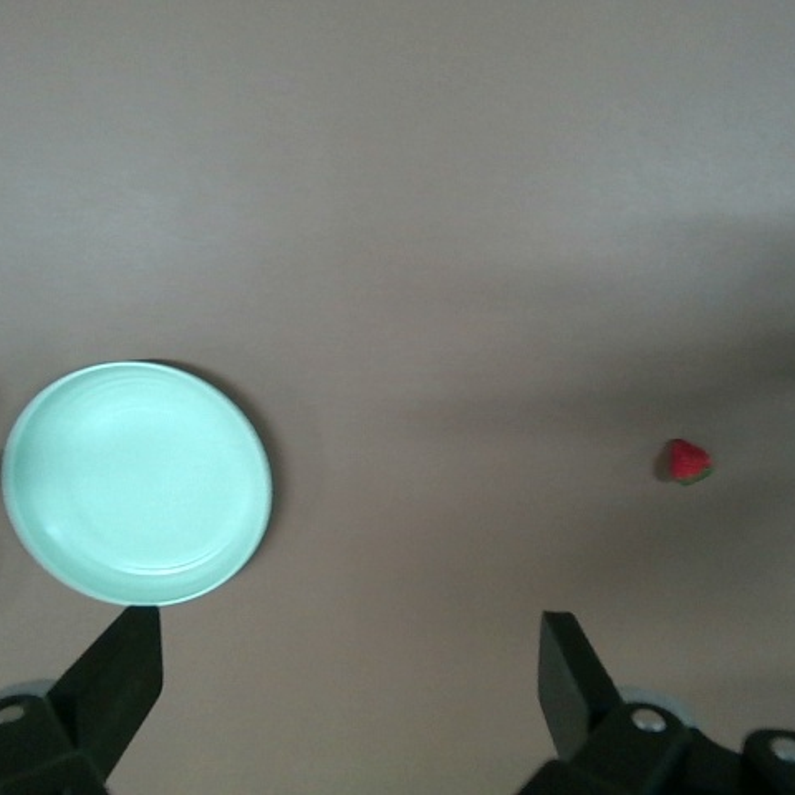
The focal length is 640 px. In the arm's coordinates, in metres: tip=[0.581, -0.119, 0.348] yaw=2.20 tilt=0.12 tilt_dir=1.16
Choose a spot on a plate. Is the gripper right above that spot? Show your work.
Plate: at (139, 487)
Spot straight below the gripper: (353, 400)
Error right in the image ≈ -0.172 m
Error up in the image ≈ -0.064 m
Image right, in the arm's axes = (cos(yaw), sin(yaw)) = (cos(2.20), sin(2.20)) = (-0.589, 0.808)
Image up, in the arm's axes = (-sin(yaw), cos(yaw)) = (-0.808, -0.589)
Move = error right × image right + error up × image up = -0.172 × (-0.589, 0.808) + (-0.064) × (-0.808, -0.589) = (0.153, -0.101) m
New position = tip + move = (0.581, -0.119) + (0.153, -0.101) = (0.734, -0.220) m
Distance to move = √(0.153² + (-0.101)²) = 0.183 m
Lined up (within 0.02 m)? 0.183 ≥ 0.02, so no
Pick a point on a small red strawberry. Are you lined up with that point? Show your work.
Small red strawberry: at (691, 462)
Spot straight below the gripper: (353, 400)
Error right in the image ≈ 0.268 m
Error up in the image ≈ -0.054 m
Image right, in the arm's axes = (cos(yaw), sin(yaw)) = (cos(2.20), sin(2.20)) = (-0.589, 0.808)
Image up, in the arm's axes = (-sin(yaw), cos(yaw)) = (-0.808, -0.589)
Move = error right × image right + error up × image up = 0.268 × (-0.589, 0.808) + (-0.054) × (-0.808, -0.589) = (-0.114, 0.248) m
New position = tip + move = (0.581, -0.119) + (-0.114, 0.248) = (0.467, 0.129) m
Distance to move = √((-0.114)² + 0.248²) = 0.273 m
Lined up (within 0.02 m)? 0.273 ≥ 0.02, so no
